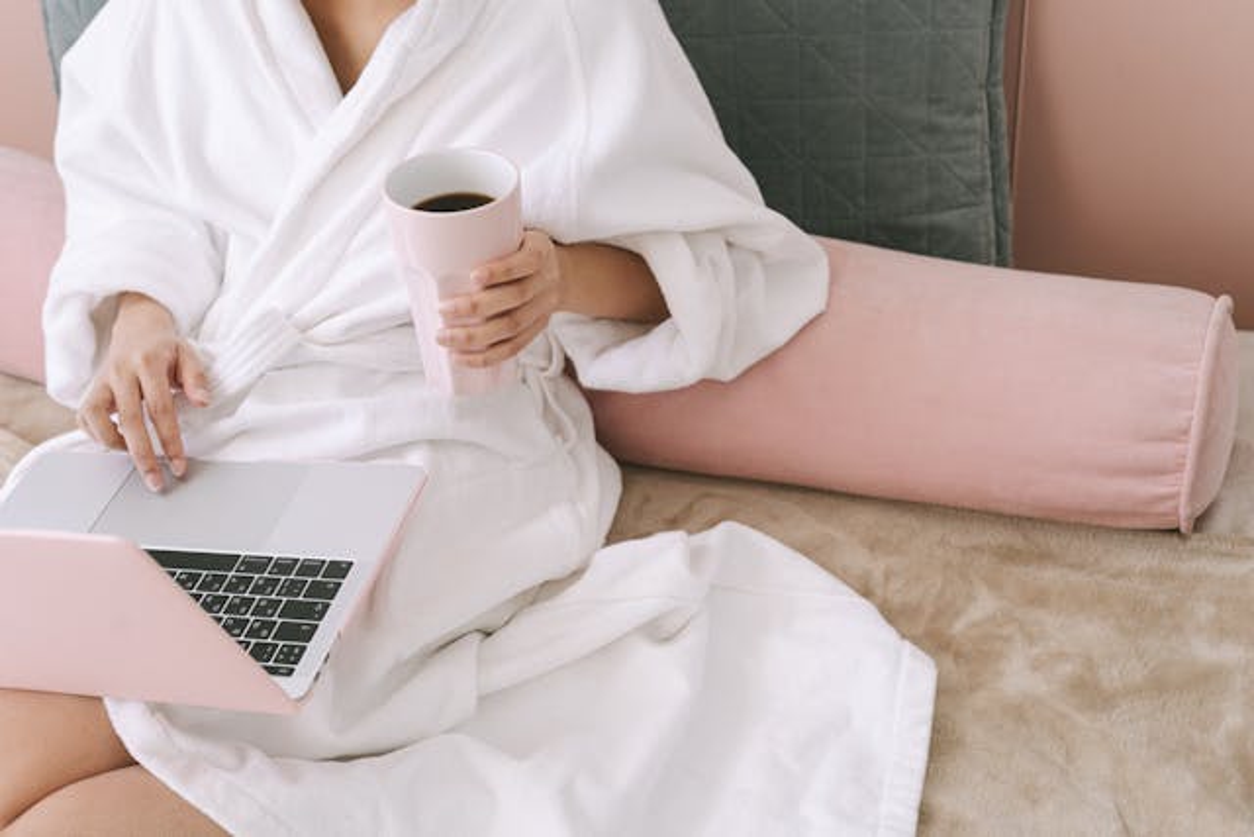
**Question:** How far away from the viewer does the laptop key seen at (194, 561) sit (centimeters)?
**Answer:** I'd estimate 136 cm.

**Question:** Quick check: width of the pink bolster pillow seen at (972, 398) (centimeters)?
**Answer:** Somewhere near 16 cm.

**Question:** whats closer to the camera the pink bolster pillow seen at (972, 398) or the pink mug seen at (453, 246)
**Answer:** The pink mug, it seems.

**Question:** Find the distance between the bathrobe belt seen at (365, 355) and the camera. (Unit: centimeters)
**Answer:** 146 cm from the camera.

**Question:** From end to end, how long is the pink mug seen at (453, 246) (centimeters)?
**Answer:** Somewhere around 14 cm.

